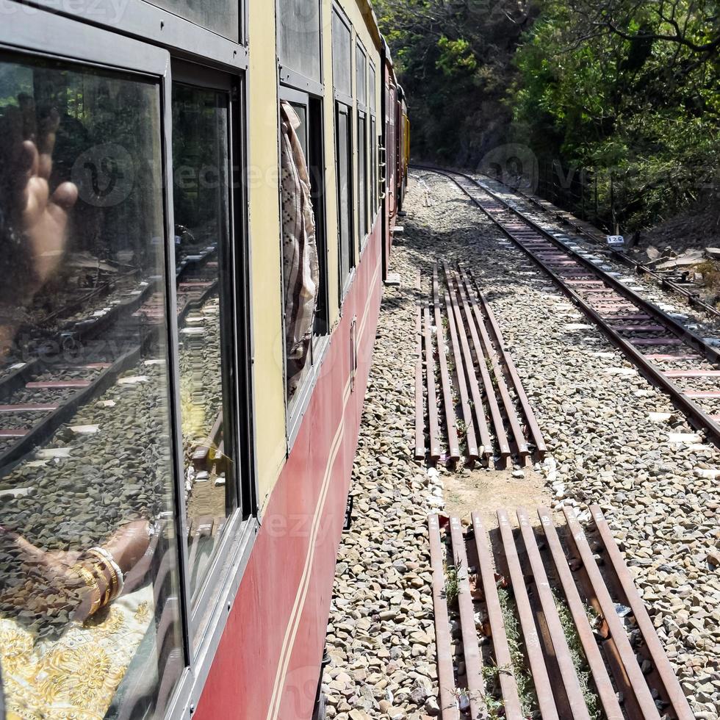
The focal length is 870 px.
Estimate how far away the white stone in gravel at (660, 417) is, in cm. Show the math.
Opposite edges: (648, 417), (670, 417)
Real span ≈ 20.0 cm
Apparent span = 670 − 648 = 22 px
Distance from the camera = focal length × real span ÷ apparent span = 870 × 20.0 ÷ 22 = 790.9 cm
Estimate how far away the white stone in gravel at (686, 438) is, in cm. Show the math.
Opposite edges: (668, 438), (701, 438)
Real span ≈ 28.5 cm
Apparent span = 701 − 668 = 33 px
Distance from the camera = focal length × real span ÷ apparent span = 870 × 28.5 ÷ 33 = 751.4 cm
